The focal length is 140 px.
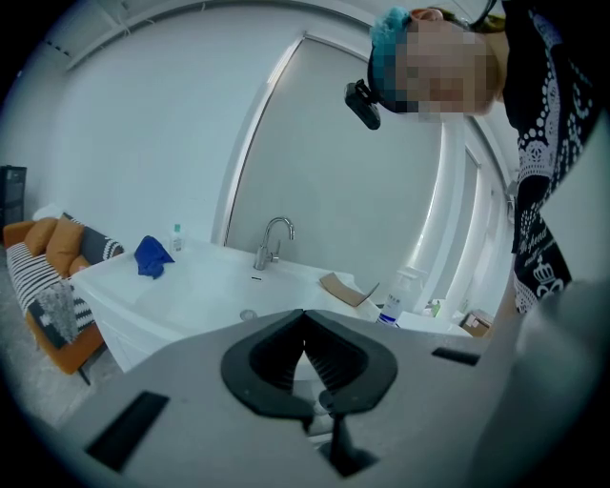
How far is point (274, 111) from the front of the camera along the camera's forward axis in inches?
27.47

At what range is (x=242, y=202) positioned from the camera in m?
0.79

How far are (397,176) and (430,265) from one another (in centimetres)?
81.3

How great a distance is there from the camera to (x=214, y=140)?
53.6 centimetres

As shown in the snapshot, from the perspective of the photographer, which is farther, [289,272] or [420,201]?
[420,201]

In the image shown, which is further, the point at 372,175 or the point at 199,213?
the point at 372,175

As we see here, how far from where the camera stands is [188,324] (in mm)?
258

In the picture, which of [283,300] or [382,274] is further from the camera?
[382,274]

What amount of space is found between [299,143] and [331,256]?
756 millimetres

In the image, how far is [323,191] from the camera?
0.86 meters

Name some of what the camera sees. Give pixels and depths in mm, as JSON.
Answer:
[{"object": "basin", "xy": [191, 286], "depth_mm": 388}, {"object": "tap", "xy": [261, 257], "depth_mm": 616}]

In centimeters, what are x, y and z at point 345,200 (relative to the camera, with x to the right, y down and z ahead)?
(27.9, -26.4, 90.1)

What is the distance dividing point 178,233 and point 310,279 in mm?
637

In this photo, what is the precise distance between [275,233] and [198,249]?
0.43 metres

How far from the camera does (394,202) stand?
0.98 meters

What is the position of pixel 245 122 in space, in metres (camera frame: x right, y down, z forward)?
(-0.288, -0.598, 0.574)

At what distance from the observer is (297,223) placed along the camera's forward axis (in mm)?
874

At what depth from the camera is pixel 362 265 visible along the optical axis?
1042mm
